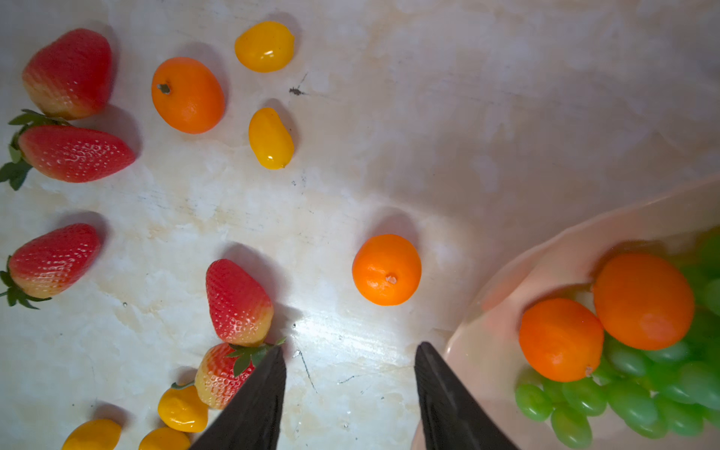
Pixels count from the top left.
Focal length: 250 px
1. Whether the strawberry at (58, 258) is to the gripper's right. Return JSON.
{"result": false}
2. you're the gripper. is the tangerine at (386, 264) less than 3 centimeters from your fingertips? Return JSON.
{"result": false}
3. What's the along-axis gap between the gripper tips and the strawberry at (58, 258)? Measure in centimetres. Return JSON.
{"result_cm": 8.3}
